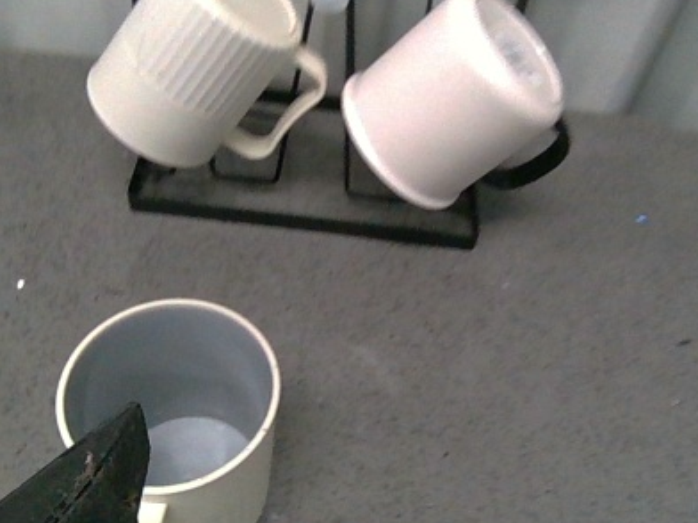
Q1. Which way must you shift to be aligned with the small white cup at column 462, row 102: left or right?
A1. Right

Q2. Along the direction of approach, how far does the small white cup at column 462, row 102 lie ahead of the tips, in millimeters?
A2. 269 mm

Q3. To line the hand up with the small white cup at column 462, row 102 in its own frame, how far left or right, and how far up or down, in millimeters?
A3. Right 37 mm, then down 37 mm

